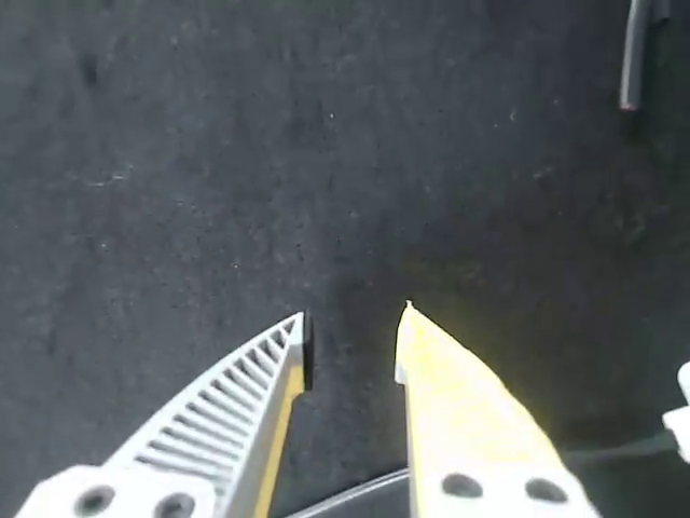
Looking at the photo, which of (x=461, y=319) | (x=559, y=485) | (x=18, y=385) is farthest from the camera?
(x=18, y=385)

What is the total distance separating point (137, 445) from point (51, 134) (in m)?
0.105

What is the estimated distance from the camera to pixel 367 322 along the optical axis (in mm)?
133

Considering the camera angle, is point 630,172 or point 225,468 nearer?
point 225,468

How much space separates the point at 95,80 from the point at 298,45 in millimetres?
60

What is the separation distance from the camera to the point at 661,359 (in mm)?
119

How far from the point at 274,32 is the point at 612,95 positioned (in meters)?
0.085

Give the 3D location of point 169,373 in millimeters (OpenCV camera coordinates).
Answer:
(-49, 36, 146)

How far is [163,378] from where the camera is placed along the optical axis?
147 millimetres

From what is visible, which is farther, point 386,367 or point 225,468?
point 386,367

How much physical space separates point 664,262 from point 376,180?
7.2 cm

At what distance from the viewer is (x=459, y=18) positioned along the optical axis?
120mm

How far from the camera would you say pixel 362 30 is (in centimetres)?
12.5

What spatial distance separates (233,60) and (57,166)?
6.2cm

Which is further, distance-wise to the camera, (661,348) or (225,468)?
(661,348)

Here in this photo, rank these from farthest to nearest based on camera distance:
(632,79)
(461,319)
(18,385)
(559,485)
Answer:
(18,385) → (461,319) → (632,79) → (559,485)

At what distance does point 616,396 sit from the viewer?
122 mm

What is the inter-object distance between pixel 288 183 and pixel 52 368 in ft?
0.316

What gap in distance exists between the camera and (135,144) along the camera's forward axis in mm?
140

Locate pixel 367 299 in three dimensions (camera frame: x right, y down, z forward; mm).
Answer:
(9, 12, 132)

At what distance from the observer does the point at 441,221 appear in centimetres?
12.6

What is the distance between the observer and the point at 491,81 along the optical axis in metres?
0.121

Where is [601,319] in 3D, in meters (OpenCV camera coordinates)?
(0.066, 0.016, 0.121)
